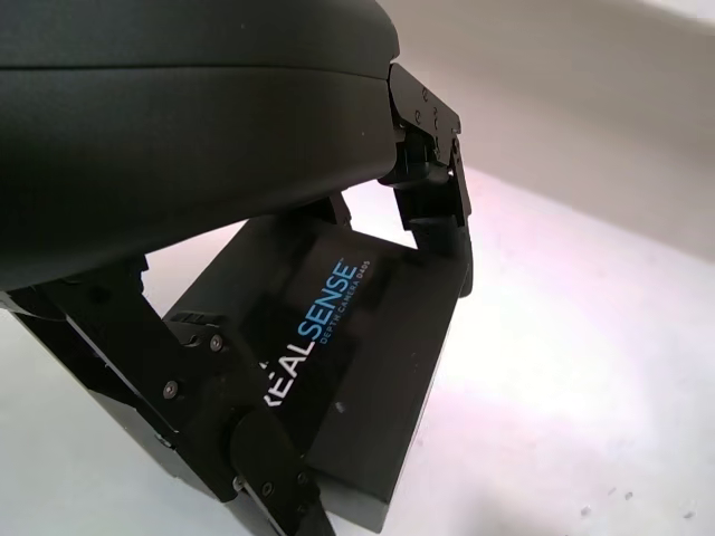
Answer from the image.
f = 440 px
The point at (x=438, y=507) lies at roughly 19 cm from the camera.
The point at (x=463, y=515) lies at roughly 19 cm from the camera.
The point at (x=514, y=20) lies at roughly 38 cm from the camera.
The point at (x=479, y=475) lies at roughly 20 cm from the camera.
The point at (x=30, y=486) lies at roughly 15 cm from the camera.
